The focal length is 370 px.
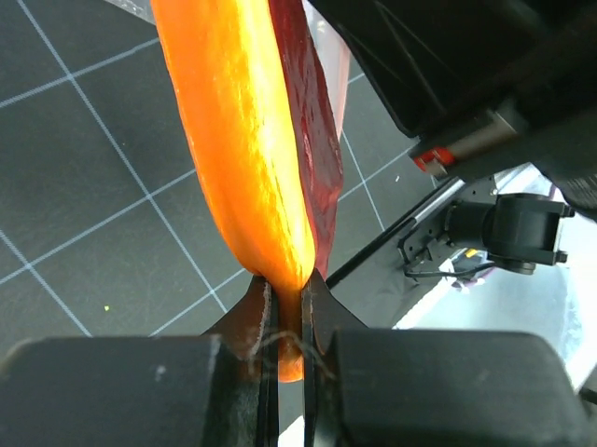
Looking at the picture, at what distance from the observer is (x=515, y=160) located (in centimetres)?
11.6

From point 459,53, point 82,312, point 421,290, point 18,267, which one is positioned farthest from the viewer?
point 421,290

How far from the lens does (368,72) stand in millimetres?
152

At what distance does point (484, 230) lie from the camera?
17.21 inches

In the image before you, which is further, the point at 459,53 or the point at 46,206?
the point at 46,206

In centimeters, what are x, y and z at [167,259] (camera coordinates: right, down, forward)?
(-12.0, 3.1, 33.1)

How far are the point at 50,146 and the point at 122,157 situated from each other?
5.1 centimetres

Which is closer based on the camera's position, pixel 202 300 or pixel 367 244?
pixel 202 300

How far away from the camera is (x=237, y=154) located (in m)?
0.10

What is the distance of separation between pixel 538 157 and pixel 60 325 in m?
0.34

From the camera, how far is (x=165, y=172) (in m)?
0.32

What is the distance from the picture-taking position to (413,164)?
1.535ft

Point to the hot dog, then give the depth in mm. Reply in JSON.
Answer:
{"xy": [238, 140], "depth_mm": 94}

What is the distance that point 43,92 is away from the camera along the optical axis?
272 millimetres

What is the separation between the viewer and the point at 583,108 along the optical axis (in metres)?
0.09

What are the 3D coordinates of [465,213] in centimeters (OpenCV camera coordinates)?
(21.2, -1.5, 46.5)

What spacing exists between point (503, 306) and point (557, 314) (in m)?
0.18

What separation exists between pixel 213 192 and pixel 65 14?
0.889 ft
